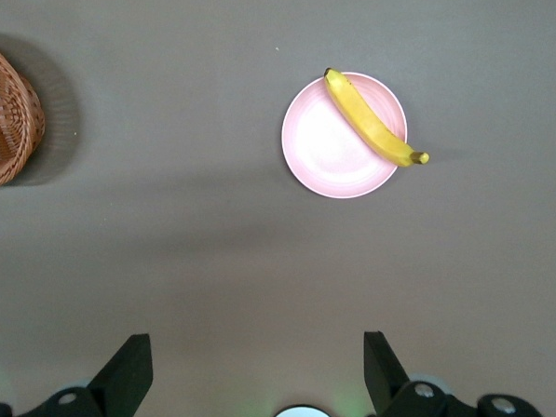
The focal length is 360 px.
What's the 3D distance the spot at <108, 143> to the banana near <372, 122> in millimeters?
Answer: 446
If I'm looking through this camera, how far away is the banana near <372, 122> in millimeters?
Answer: 535
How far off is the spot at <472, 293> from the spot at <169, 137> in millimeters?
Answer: 602
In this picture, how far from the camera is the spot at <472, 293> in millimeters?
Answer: 642
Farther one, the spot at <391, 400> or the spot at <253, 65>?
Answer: spot at <253, 65>
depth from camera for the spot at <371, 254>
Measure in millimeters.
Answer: 638
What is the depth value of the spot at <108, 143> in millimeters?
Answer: 625
